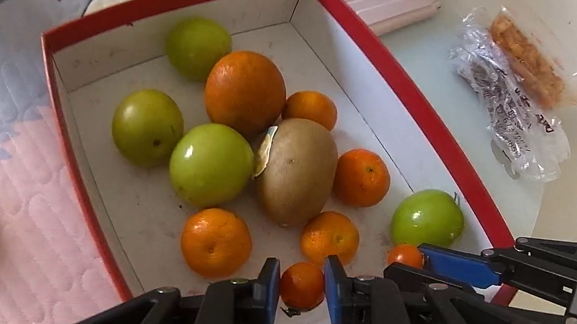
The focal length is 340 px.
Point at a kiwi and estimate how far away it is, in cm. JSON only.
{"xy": [296, 161], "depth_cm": 19.2}
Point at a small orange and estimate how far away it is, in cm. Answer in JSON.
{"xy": [216, 244], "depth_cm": 17.4}
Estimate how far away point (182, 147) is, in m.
0.179
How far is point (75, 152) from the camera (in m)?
0.155
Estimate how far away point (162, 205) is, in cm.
20.2
